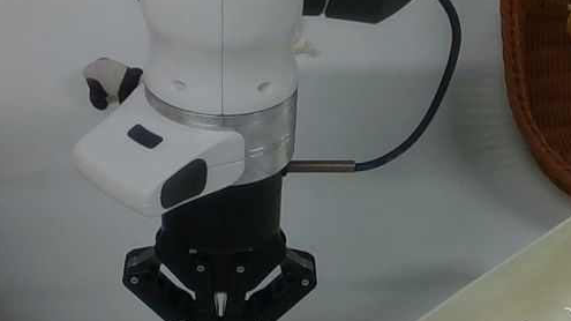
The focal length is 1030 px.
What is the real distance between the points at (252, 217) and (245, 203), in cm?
1.2
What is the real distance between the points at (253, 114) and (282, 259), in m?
0.129
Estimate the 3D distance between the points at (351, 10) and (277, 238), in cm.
14.8
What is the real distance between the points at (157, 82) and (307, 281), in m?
0.175
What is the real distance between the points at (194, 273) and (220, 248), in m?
0.042
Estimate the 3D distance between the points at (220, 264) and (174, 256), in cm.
3.0
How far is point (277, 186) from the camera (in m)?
0.618
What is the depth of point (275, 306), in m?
0.682
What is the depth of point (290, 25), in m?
0.542
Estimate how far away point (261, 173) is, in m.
0.585
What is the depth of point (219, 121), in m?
0.553
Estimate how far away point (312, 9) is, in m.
0.631
